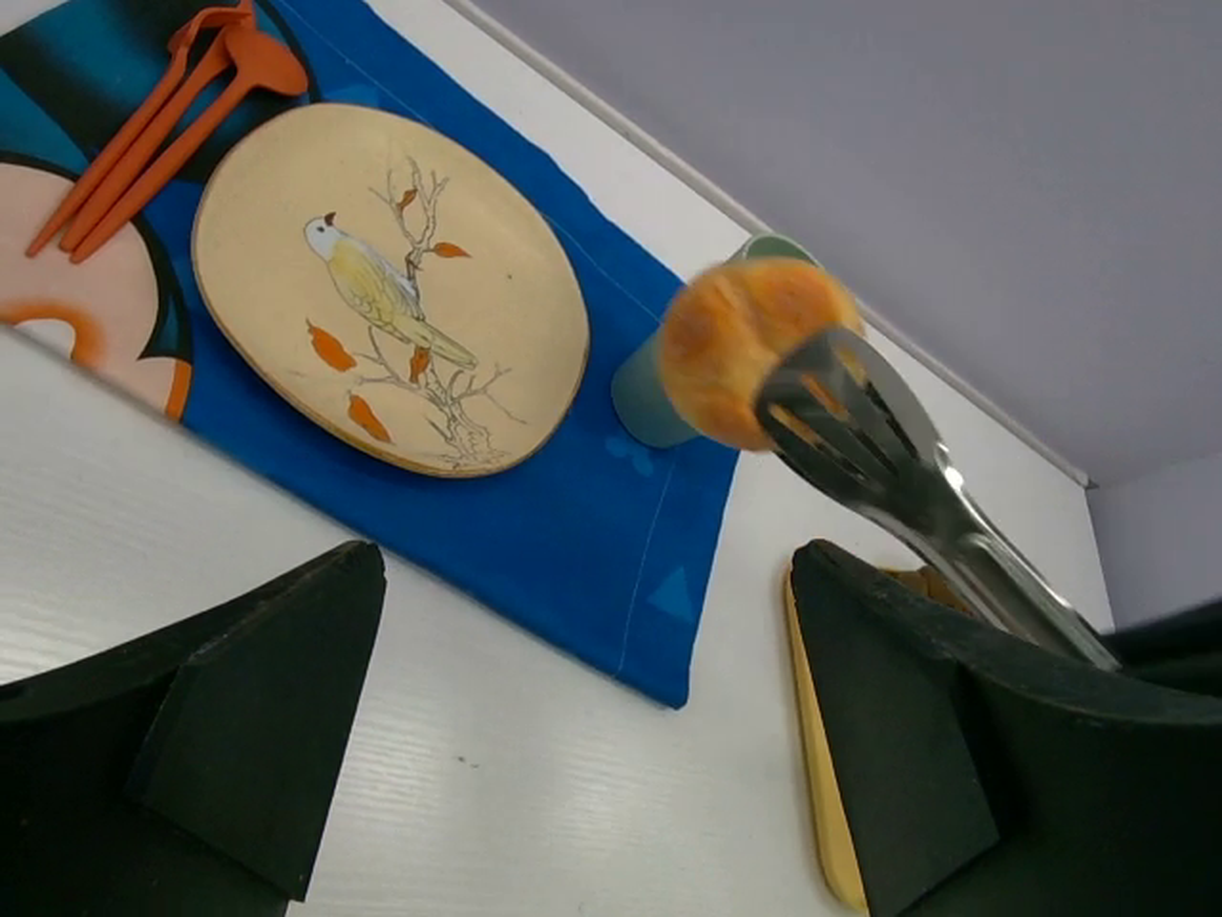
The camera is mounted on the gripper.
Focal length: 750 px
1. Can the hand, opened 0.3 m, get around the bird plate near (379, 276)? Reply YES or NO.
YES
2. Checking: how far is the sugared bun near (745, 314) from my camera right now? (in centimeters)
~24 cm
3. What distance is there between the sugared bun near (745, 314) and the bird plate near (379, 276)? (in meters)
~0.21 m
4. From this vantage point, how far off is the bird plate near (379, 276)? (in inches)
~15 in
